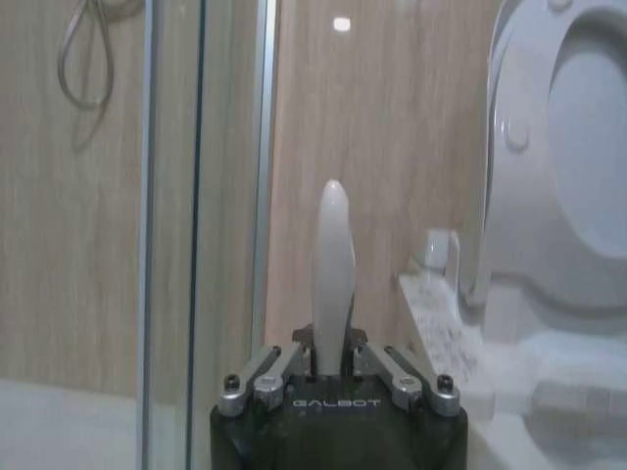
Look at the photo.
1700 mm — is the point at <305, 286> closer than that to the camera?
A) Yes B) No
A
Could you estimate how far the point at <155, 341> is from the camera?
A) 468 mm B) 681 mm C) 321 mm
A
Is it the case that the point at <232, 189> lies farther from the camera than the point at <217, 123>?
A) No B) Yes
B
